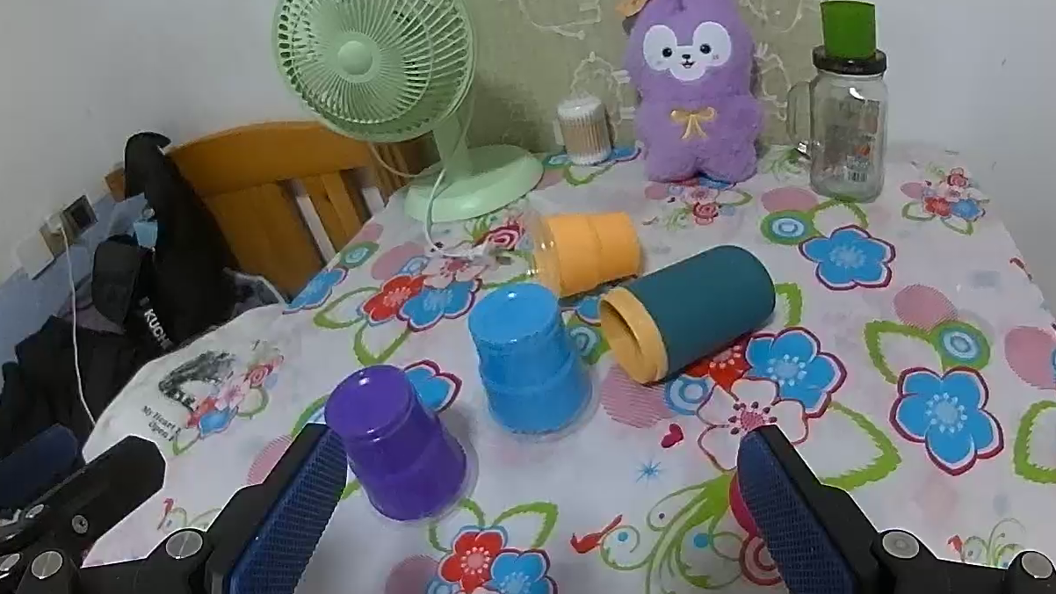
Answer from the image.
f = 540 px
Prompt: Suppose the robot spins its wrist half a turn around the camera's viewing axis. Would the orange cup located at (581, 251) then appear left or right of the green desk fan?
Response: left

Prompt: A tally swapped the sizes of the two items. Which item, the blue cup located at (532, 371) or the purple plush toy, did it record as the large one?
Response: the blue cup

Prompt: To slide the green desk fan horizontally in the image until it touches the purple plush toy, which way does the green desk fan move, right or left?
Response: right

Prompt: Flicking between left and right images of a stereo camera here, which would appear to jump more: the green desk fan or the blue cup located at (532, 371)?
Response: the blue cup

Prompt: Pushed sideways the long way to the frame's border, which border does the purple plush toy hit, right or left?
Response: left

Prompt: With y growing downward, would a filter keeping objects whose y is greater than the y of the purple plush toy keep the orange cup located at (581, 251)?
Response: yes

